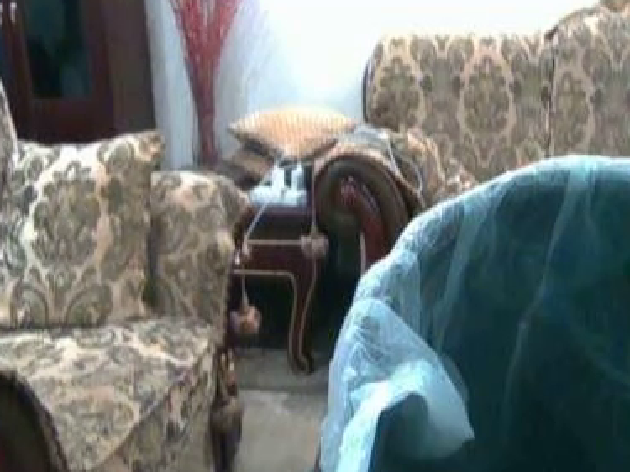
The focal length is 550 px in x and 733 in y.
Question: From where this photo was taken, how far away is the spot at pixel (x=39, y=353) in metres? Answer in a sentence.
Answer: I'd estimate 1.16 m.

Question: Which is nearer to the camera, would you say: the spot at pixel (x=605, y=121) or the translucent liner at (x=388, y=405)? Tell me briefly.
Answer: The translucent liner at (x=388, y=405), it seems.

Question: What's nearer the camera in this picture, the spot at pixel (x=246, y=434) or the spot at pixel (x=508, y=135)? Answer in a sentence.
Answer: The nearer one is the spot at pixel (x=246, y=434).

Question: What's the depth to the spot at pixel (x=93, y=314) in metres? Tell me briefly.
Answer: Roughly 1.29 m from the viewpoint.

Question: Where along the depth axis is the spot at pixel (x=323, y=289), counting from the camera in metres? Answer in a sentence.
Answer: The camera is 2.03 m from the spot at pixel (x=323, y=289).

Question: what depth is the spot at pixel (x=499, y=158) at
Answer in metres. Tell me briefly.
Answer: Estimated at 2.27 m.

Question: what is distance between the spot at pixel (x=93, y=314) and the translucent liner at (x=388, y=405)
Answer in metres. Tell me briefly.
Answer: About 1.25 m.

